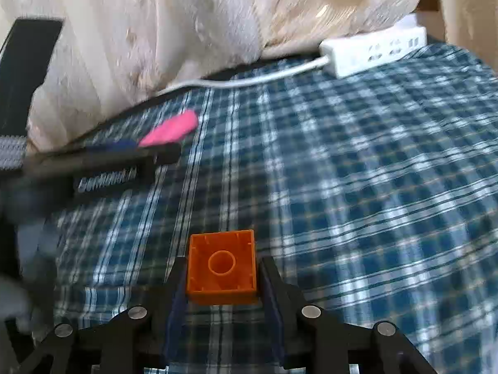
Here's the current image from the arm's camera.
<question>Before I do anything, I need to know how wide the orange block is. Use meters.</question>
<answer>~0.030 m</answer>
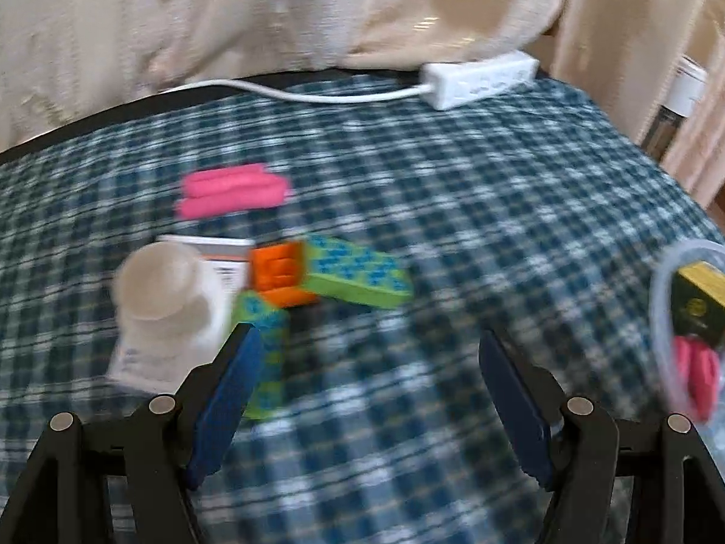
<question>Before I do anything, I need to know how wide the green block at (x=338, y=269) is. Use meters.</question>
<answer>~0.032 m</answer>
